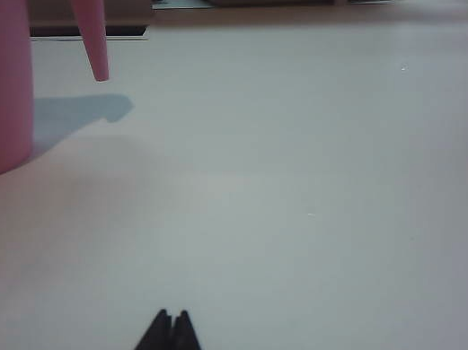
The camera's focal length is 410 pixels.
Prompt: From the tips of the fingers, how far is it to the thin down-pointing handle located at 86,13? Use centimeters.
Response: 28 cm

